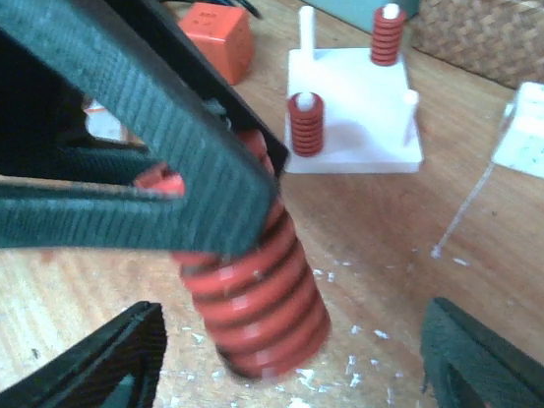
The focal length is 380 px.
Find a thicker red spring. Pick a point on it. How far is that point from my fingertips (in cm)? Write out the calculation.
Where the fingertips would meet: at (293, 317), depth ≈ 9.6 cm
Thicker red spring: at (388, 29), depth ≈ 36.7 cm
Ahead = object depth - fingertip depth = 36.7 - 9.6 = 27.1 cm
Right of the fingertips ≈ 9.4 cm
Down from the fingertips ≈ -18.3 cm
Straight-line distance = √(ahead² + right² + down²) = √(27.1² + 9.4² + (-18.3)²) = 34.0 cm
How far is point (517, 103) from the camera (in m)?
0.307
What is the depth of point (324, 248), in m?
0.304
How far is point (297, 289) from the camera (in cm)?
8.5
